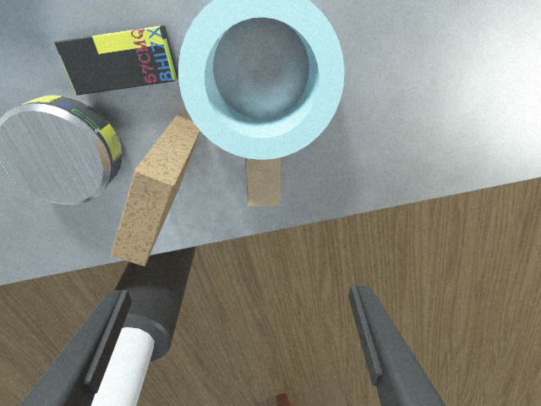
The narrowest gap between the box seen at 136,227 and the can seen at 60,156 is 1.2 inches.
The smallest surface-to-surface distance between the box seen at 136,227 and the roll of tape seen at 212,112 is 0.5 inches.
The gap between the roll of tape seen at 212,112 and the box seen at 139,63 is 0.4 inches.
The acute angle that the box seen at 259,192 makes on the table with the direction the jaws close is 90°.
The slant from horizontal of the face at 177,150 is 90°.
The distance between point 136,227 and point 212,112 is 3.6 inches.
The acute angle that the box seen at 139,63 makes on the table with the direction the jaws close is 7°.
